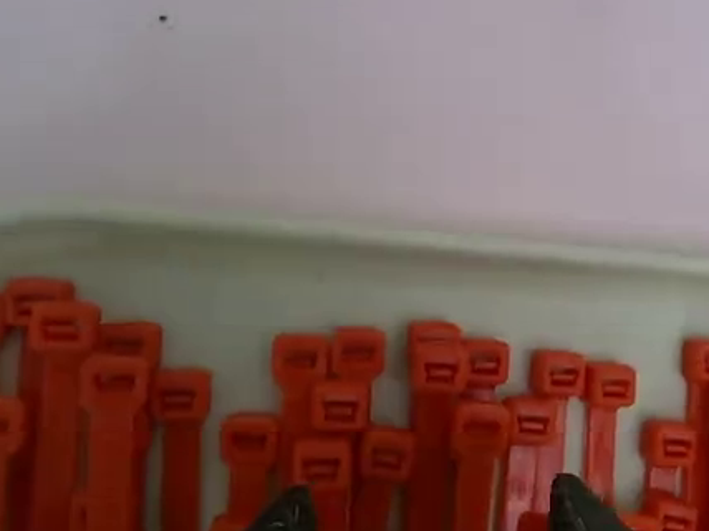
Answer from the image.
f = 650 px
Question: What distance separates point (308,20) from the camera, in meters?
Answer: 0.128 m

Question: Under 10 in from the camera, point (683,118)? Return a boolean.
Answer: true

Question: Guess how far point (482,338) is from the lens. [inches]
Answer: 4.6 in

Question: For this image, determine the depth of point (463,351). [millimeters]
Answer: 111 mm

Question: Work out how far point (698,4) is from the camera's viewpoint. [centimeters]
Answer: 13.4 cm

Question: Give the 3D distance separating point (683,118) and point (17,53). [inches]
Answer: 5.1 in

